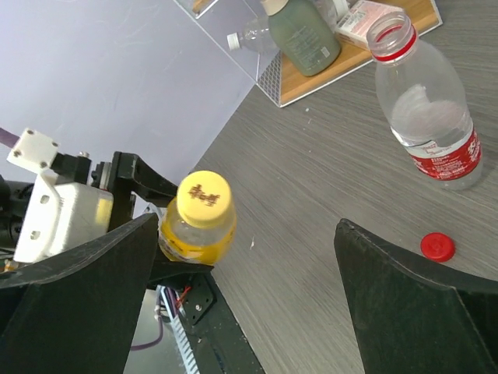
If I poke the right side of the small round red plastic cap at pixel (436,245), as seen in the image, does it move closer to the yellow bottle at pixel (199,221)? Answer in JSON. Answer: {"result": "yes"}
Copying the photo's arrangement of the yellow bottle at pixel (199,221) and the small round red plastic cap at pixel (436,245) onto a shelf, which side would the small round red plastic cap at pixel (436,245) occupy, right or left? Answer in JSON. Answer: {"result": "right"}
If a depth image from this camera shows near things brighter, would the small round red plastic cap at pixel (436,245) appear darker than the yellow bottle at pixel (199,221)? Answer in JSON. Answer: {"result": "yes"}
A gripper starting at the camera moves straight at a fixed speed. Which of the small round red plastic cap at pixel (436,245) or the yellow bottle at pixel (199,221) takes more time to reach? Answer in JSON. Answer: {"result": "the small round red plastic cap"}
